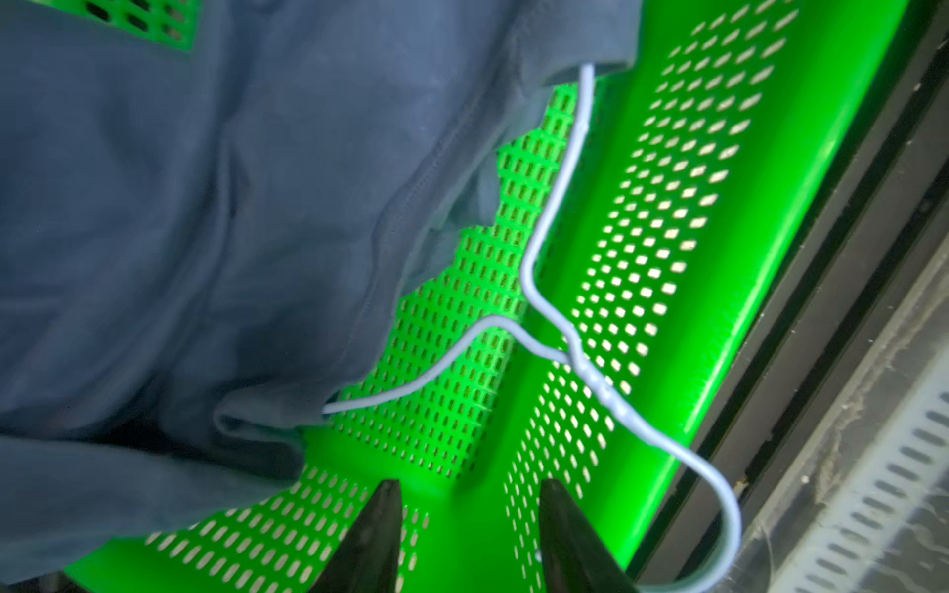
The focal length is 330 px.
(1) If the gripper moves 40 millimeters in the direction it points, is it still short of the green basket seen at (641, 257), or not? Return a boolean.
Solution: true
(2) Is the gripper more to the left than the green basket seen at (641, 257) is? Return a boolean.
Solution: true
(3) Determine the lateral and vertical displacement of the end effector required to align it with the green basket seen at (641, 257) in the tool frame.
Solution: It's 6.8 centimeters right and 4.4 centimeters up in the gripper's frame.
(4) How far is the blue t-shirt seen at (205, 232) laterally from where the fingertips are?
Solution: It comes to 10.8 centimeters left.
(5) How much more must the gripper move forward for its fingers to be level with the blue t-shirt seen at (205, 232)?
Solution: 7.2 centimeters along the approach axis.
